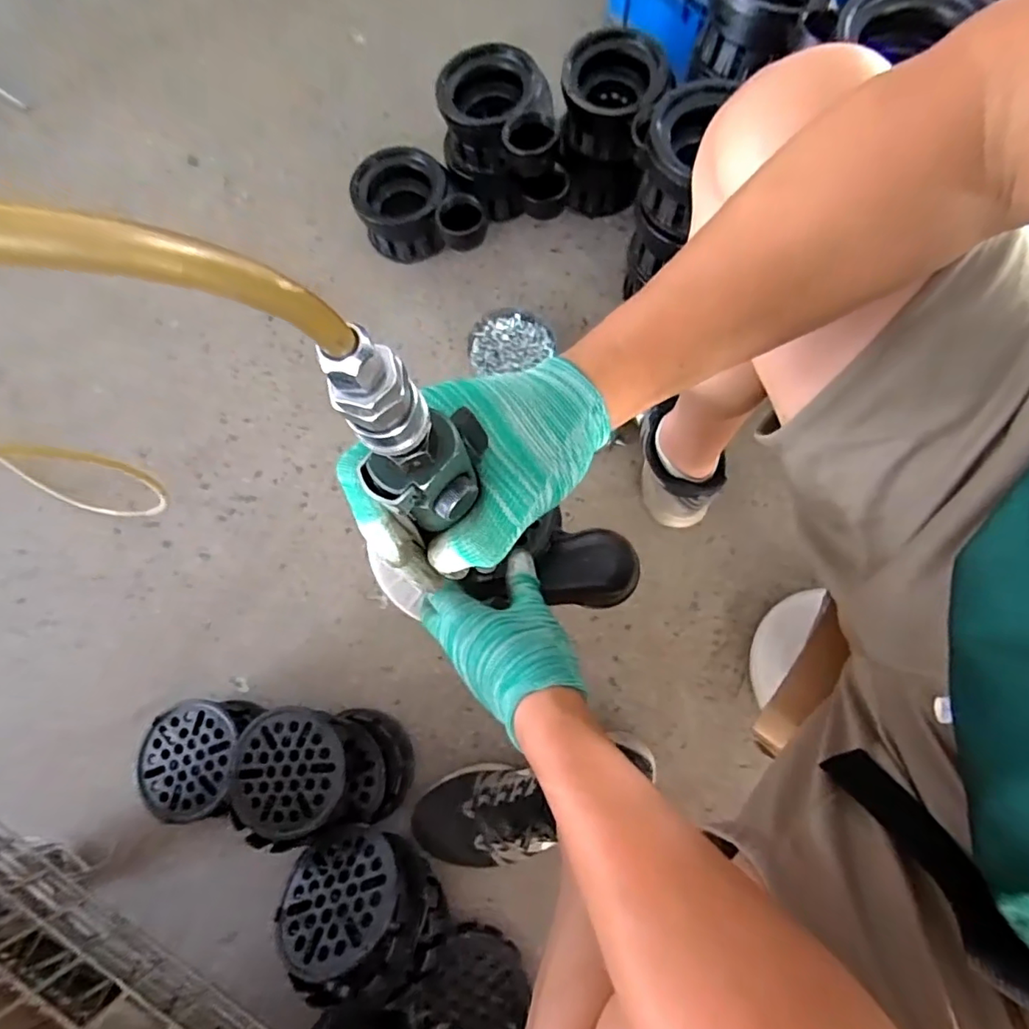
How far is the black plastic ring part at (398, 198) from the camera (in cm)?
87.6
